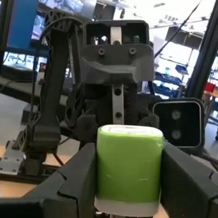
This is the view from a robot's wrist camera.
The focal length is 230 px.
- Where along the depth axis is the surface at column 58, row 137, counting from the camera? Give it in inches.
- 21.3 in
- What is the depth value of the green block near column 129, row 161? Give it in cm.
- 9.0 cm
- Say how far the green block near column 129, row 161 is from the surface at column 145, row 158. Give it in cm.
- 0.6 cm
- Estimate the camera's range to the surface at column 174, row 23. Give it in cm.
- 499.4 cm
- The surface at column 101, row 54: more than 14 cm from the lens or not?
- yes
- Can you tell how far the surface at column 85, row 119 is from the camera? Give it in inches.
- 8.2 in
